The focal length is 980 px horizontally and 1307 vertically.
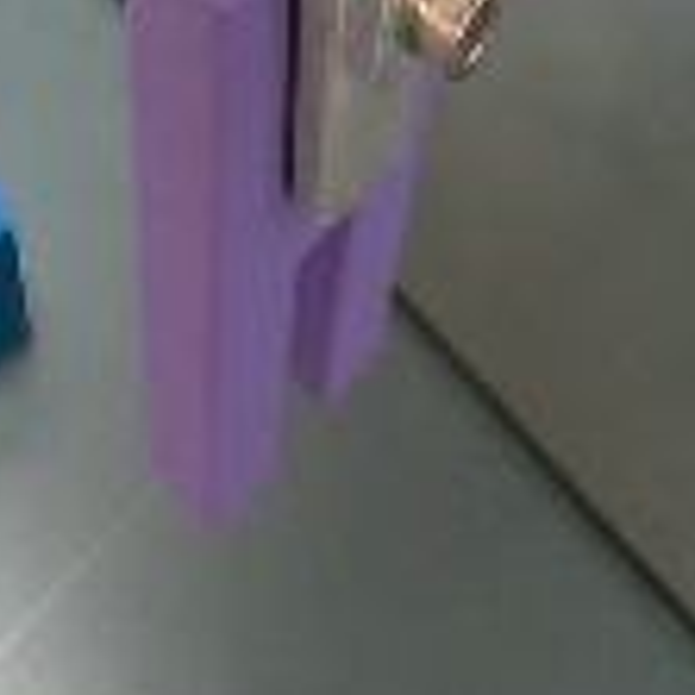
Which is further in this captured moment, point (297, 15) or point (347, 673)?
point (347, 673)

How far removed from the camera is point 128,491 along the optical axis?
32.8 centimetres

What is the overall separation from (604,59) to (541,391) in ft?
0.286

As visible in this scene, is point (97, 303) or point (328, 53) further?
point (97, 303)

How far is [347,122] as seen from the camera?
0.141 metres

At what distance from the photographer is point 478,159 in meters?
0.355

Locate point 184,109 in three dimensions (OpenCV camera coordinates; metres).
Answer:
(-0.023, -0.026, 0.137)

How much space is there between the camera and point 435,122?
36.1 centimetres

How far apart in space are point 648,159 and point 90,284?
0.199 m

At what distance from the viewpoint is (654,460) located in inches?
13.21

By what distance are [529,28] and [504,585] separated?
14.3cm

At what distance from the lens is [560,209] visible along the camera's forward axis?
34.4 cm

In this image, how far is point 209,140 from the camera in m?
0.136

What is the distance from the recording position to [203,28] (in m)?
0.126

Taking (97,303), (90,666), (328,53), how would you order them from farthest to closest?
(97,303)
(90,666)
(328,53)

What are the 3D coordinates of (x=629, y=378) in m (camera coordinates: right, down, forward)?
(0.092, 0.007, 0.337)

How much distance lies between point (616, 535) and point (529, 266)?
74mm

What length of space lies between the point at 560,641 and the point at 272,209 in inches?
8.46

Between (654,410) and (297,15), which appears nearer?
(297,15)

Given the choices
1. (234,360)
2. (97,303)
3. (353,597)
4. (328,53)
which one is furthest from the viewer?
(97,303)

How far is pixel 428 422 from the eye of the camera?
358mm

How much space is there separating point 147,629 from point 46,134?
165mm

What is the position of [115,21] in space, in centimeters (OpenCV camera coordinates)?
(-10.3, -10.8, 42.0)
